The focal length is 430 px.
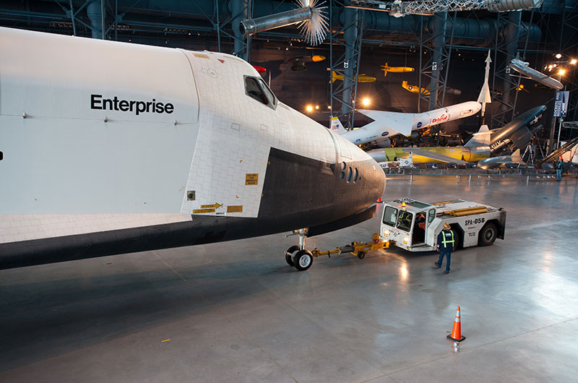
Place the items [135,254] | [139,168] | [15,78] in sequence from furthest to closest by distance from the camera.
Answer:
1. [135,254]
2. [139,168]
3. [15,78]

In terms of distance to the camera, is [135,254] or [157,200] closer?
[157,200]

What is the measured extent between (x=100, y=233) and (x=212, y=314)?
265 cm

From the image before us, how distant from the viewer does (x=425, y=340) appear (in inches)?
270

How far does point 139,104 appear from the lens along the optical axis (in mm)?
5984

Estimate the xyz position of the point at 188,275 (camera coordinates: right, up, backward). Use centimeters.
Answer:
(-230, -192, -971)

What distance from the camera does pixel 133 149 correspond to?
6.06m

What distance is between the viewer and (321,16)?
88.3ft

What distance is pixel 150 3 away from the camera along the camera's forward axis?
1110 inches

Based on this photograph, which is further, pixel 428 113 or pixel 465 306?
pixel 428 113

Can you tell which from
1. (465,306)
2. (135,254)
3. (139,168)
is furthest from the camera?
(135,254)

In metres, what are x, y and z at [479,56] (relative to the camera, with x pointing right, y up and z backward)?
(21.40, 15.15, -47.84)

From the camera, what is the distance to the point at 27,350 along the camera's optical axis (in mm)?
6352

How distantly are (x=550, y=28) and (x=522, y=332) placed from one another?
50053 millimetres

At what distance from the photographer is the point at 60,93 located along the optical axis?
5.48 meters

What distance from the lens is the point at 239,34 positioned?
83.3 feet

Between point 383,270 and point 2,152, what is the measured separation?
8.15m

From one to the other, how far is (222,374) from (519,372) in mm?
4175

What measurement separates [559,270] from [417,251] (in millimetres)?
3405

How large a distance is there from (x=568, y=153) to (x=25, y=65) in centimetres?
3758

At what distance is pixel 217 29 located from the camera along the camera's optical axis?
25.9m

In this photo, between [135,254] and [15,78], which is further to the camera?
[135,254]

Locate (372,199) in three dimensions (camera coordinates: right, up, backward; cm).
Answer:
(190, -19, -970)
